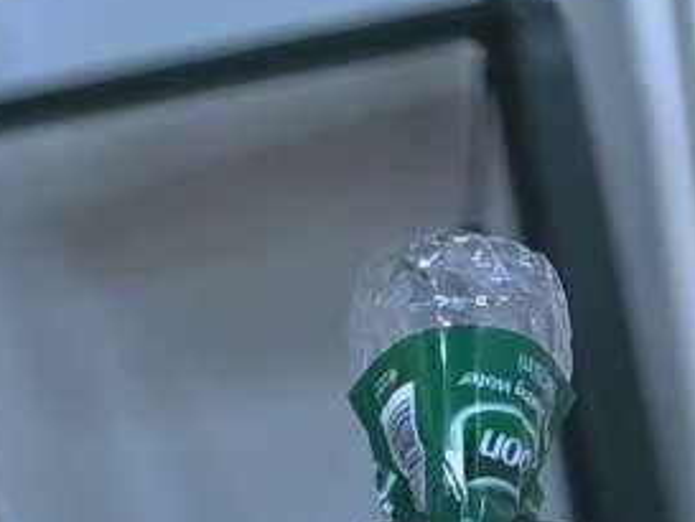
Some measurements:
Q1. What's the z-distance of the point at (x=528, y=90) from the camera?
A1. Depth: 64.6 cm.

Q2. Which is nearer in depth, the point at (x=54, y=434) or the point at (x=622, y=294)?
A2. The point at (x=622, y=294).

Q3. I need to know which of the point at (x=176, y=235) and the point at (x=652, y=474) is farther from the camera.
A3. It's the point at (x=176, y=235).

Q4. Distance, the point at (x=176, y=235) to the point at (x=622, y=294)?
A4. Straight line: 43.3 cm.

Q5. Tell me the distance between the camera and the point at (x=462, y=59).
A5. Approximately 88.0 cm.

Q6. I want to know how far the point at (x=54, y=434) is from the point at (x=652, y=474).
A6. Close to 57.0 cm.

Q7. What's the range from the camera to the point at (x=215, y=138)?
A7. The point at (x=215, y=138) sits about 89.9 cm away.

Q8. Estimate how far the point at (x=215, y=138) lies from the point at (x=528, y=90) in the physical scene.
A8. That's roughly 34.4 cm.

